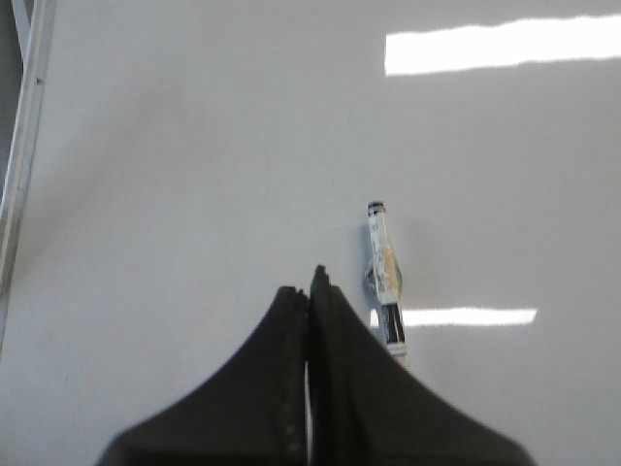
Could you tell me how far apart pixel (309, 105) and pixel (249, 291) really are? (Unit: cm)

17.6 cm

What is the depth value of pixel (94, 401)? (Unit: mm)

364 mm

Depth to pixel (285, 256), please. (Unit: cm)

39.3 cm

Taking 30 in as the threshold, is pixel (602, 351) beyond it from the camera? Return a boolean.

false

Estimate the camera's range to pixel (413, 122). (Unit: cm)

42.5 cm

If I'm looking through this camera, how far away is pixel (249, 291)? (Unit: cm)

38.5 cm

